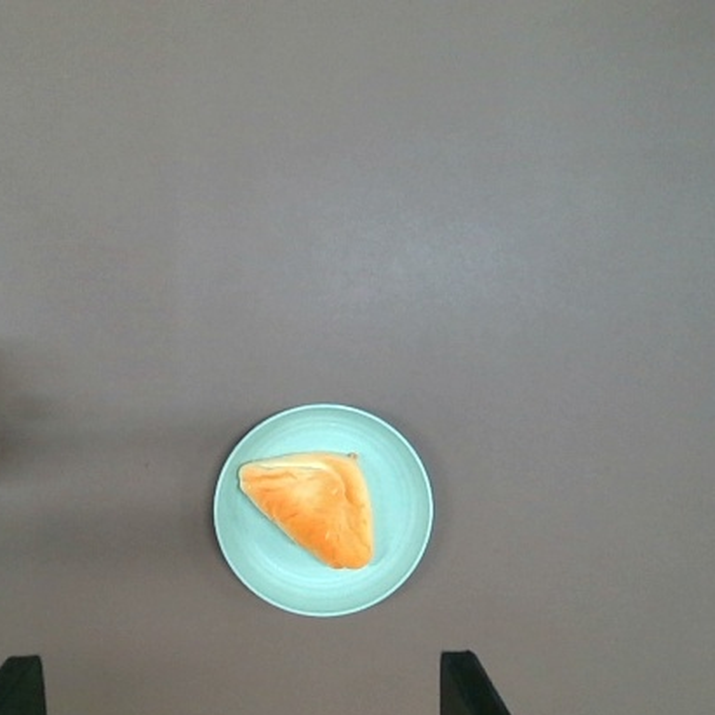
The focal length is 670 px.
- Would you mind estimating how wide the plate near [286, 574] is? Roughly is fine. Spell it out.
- two hundred two millimetres
